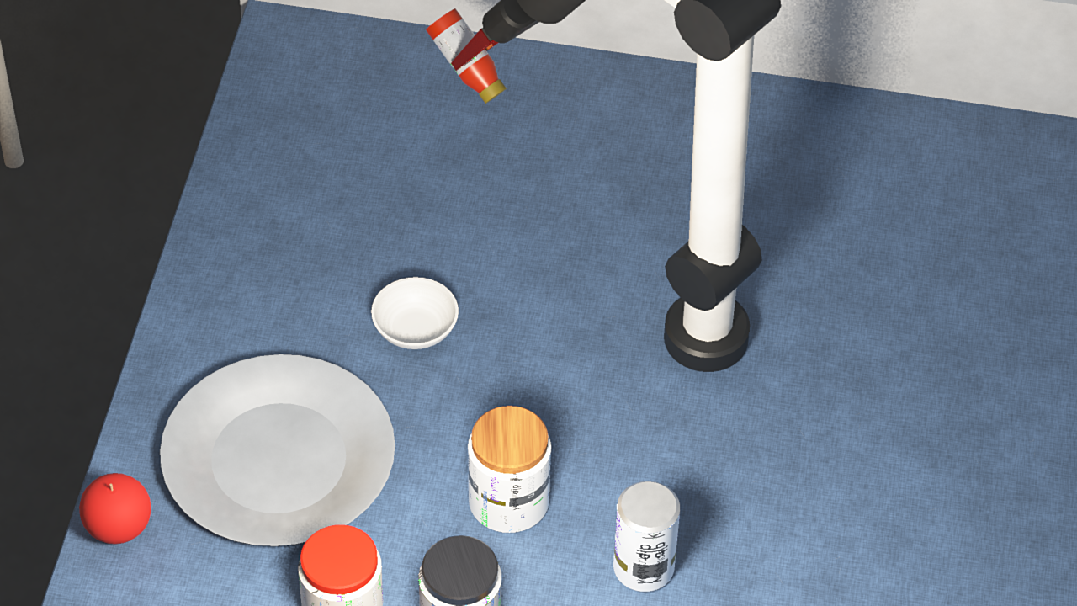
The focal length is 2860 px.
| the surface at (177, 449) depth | 3.2 m |
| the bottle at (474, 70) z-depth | 3.3 m |
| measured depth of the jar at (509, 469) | 3.0 m |
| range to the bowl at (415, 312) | 3.3 m |
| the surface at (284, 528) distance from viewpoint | 3.1 m |
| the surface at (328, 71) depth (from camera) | 3.5 m |
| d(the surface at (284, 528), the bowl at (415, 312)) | 0.3 m |
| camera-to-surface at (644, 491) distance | 3.0 m |
